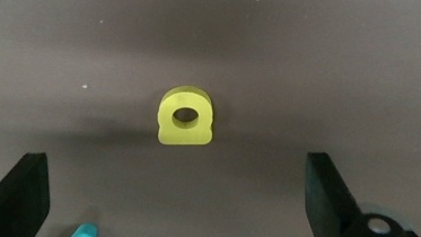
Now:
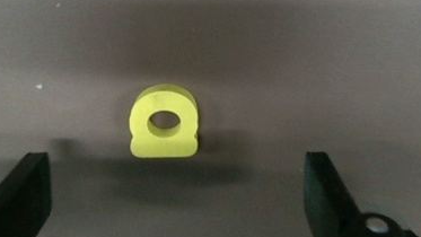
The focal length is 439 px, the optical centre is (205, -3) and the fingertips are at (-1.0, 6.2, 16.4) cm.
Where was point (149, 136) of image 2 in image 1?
[172, 128]
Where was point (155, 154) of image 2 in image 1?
[177, 141]
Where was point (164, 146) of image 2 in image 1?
[185, 135]
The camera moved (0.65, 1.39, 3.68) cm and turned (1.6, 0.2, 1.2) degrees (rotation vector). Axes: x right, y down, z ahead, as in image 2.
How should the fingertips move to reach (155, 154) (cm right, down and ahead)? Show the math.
Same point in image 1: (177, 141)
Lens distortion: small
With the camera's turn undone = (177, 141) rotated by (-1.6, -0.2, -1.2) degrees = (178, 155)
Parallax in x = 178 - 155 = 23 px
Pixels from centre = 178 - 205 = -27 px
Depth = (focal length * move right - pixels from centre * move ahead) / parallax = (439 * 0.65 - (-27) * 3.68) / 23 = (285.35 - (-99.36)) / 23 = 384.71 / 23 = 16.7 cm
Right of the camera = (x - centre x) * depth / focal length = (155 - 205) * 16.7 / 439 = -1.9 cm
Down from the camera = (y - centre y) * depth / focal length = (154 - (-3)) * 16.7 / 439 = 6.0 cm
From the fingertips = (right, down, depth) - fingertips = (-1.9, 6.0, 16.7) - (-1.0, 6.2, 16.4) = (-0.9, -0.2, 0.3) cm
Between the fingers? yes
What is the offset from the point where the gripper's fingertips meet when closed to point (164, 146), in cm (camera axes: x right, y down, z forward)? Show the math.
Same point in image 1: (185, 135)
Lens distortion: small
With the camera's turn undone = (185, 135) rotated by (-1.6, -0.2, -1.2) degrees = (186, 149)
Parallax in x = 186 - 164 = 22 px
Pixels from centre = 186 - 205 = -19 px
Depth = (focal length * move right - pixels from centre * move ahead) / parallax = (439 * 0.65 - (-19) * 3.68) / 22 = (285.35 - (-69.92)) / 22 = 355.27 / 22 = 16.1 cm
Right of the camera = (x - centre x) * depth / focal length = (164 - 205) * 16.1 / 439 = -1.5 cm
Down from the camera = (y - centre y) * depth / focal length = (146 - (-3)) * 16.1 / 439 = 5.5 cm
From the fingertips = (right, down, depth) - fingertips = (-1.5, 5.5, 16.1) - (-1.0, 6.2, 16.4) = (-0.5, -0.7, -0.3) cm
Between the fingers? yes
